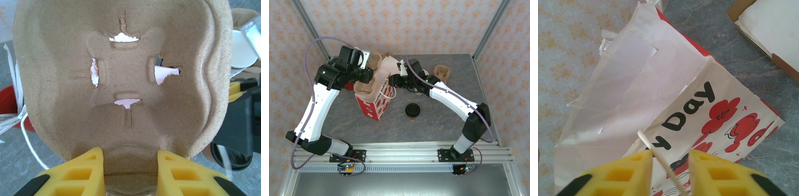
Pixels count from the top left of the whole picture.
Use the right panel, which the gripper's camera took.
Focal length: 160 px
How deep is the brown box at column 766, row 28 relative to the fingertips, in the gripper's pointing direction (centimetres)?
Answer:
about 26.3 cm
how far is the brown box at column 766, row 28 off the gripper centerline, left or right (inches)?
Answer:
right: 7.3 in
